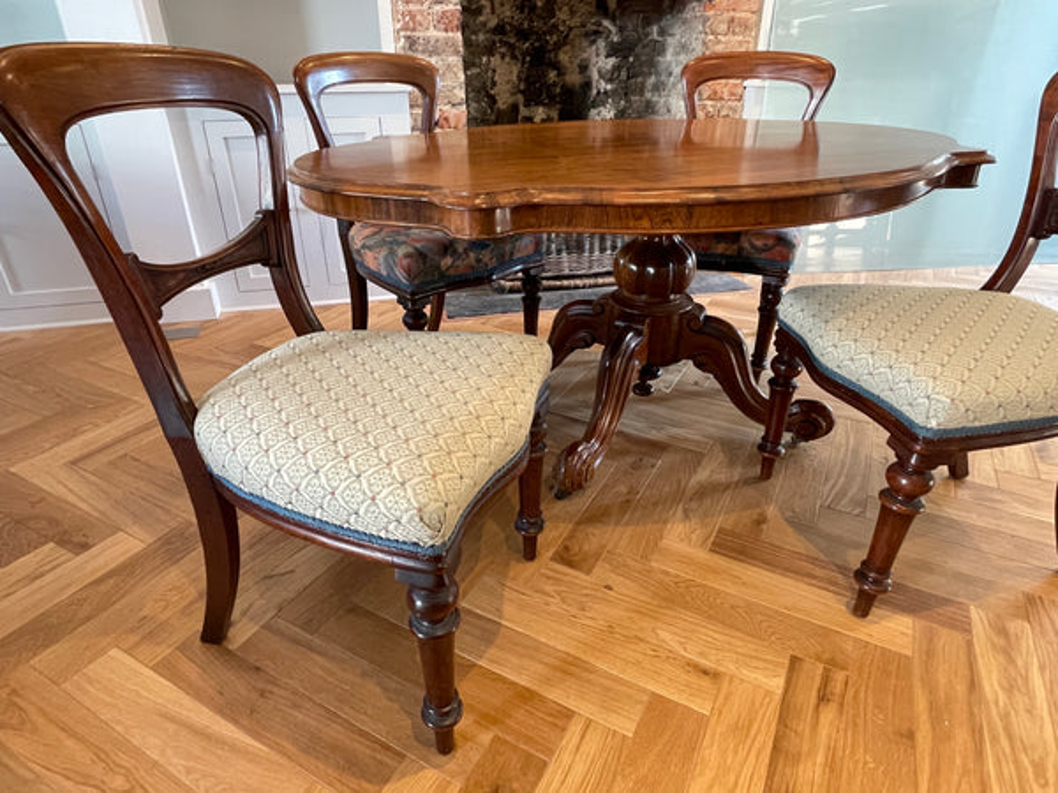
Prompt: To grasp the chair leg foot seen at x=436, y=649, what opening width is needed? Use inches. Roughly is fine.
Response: It's about 2in across.

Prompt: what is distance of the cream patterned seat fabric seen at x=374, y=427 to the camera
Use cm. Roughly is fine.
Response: The depth is 112cm.

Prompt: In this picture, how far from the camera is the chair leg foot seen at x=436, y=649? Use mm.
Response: It's roughly 1142mm from the lens.

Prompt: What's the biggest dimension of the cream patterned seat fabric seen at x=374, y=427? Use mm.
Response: Looks like 512mm.

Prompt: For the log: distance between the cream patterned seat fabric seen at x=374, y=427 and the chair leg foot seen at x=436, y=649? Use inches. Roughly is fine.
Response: The distance is about 14in.

